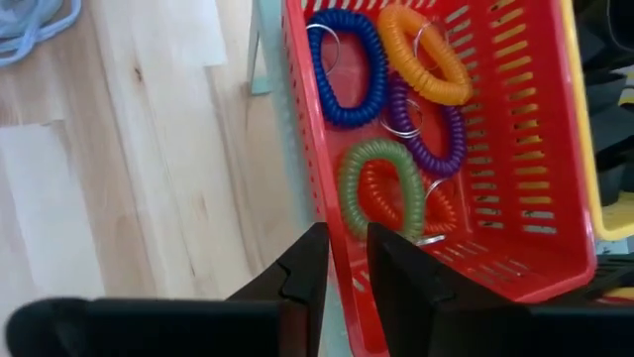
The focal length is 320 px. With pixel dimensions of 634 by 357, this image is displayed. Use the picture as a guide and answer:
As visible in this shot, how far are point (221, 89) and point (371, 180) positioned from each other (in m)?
0.184

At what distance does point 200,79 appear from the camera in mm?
276

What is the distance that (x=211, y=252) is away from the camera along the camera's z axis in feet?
0.906

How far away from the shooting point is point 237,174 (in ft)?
0.929

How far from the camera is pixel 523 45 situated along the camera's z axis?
14.0 cm

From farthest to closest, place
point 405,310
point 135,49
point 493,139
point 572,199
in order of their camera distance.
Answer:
point 135,49, point 493,139, point 572,199, point 405,310

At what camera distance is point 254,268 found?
0.936ft

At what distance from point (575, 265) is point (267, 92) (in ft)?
0.812

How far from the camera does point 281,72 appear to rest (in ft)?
0.507

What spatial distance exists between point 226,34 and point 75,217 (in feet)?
0.638

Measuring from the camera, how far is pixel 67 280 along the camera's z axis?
0.247m

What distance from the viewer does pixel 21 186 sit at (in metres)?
0.240

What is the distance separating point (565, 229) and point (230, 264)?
23.7 centimetres

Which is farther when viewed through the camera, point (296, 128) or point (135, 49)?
point (135, 49)

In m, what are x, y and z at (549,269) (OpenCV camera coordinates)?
(0.100, 0.038, 0.138)

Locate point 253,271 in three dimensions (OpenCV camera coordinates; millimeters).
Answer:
(-57, 81, 285)

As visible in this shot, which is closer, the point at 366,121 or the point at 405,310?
the point at 405,310
